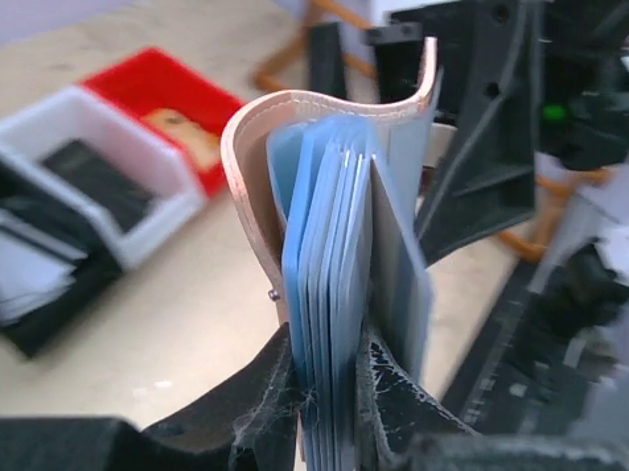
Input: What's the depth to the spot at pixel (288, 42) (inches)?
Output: Its depth is about 32.0in.
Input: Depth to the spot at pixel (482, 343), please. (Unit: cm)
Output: The camera is 62.3cm from the spot at pixel (482, 343).
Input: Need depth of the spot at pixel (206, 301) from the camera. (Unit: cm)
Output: About 55.8cm.
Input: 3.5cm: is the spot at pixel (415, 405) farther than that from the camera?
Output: yes
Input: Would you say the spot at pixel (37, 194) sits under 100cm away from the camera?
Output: yes
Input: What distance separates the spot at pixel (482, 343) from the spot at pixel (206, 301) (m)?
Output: My estimate is 0.337m.
